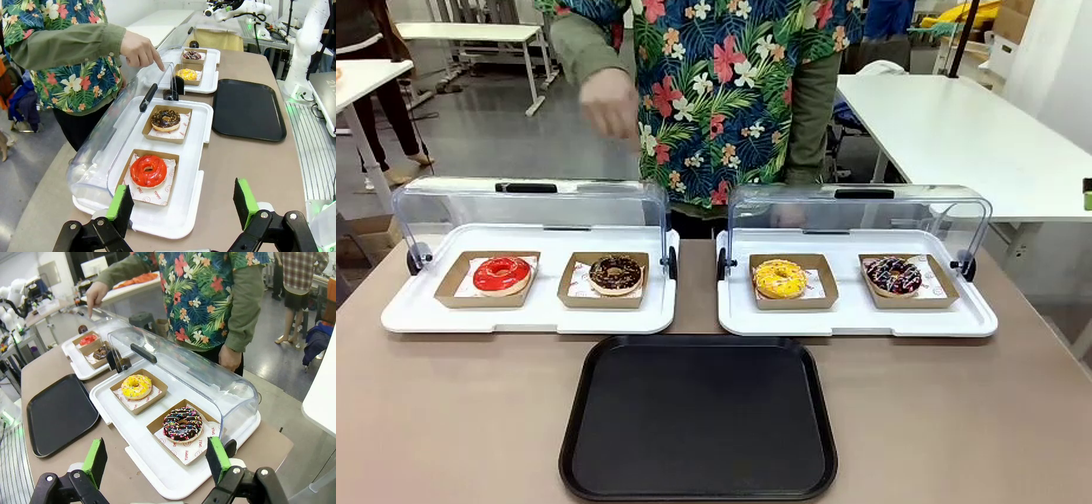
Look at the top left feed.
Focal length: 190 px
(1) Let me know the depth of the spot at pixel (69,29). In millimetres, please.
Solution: 376 millimetres
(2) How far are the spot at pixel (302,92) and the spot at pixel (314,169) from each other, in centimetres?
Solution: 48.2 centimetres
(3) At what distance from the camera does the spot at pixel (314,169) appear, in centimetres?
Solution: 59.4 centimetres
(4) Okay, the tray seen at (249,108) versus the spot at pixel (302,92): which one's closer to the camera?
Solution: The tray seen at (249,108)
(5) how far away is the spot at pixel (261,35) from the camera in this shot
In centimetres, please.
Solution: 159.8 centimetres
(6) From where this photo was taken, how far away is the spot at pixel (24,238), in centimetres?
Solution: 103.4 centimetres
